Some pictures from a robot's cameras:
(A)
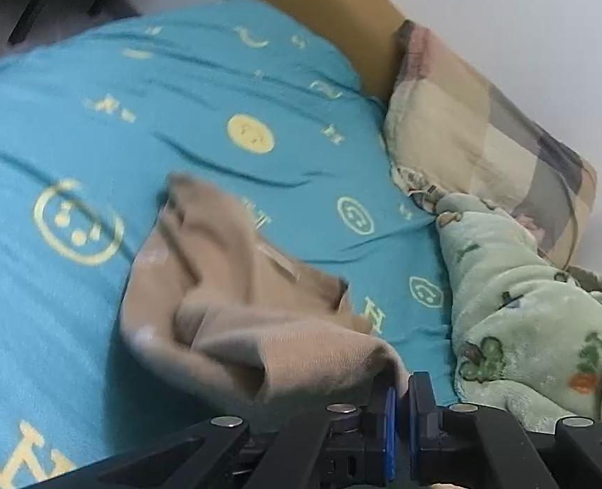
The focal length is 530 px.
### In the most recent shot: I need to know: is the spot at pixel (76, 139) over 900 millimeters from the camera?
No

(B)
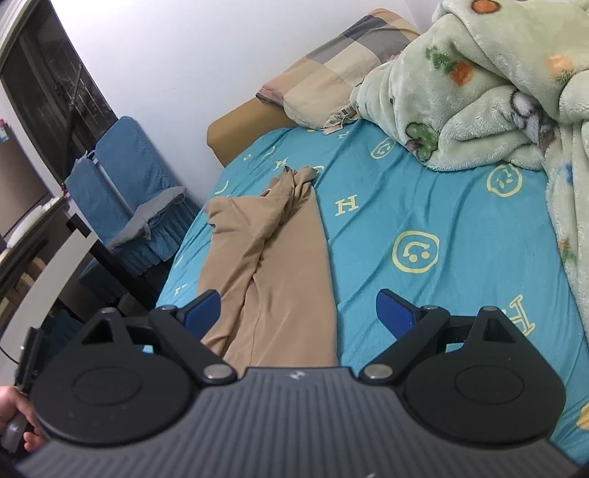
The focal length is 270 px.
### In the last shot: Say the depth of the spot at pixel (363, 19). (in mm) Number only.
849

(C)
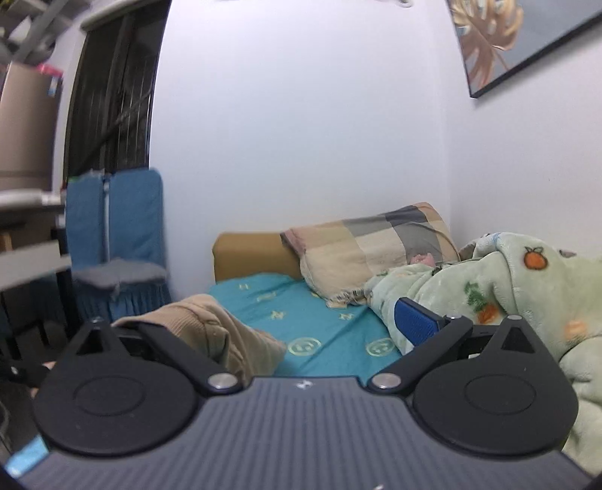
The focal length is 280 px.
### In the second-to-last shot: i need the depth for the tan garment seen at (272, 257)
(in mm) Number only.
428

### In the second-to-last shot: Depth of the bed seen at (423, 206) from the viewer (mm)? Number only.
387

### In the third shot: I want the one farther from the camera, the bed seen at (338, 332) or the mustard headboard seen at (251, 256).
mustard headboard

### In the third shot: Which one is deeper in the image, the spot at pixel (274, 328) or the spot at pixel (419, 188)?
spot at pixel (419, 188)

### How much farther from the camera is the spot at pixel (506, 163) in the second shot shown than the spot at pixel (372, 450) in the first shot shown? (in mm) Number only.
230

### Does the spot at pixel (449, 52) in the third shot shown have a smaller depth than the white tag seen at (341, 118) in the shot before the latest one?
No

